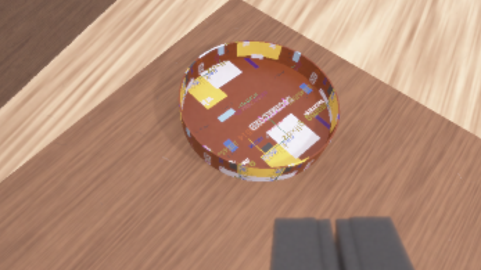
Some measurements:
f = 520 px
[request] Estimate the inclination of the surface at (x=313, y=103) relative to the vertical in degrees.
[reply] 90°
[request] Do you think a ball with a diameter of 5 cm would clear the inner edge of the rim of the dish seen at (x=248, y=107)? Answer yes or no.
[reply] Yes
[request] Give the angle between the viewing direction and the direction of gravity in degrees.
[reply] 35°
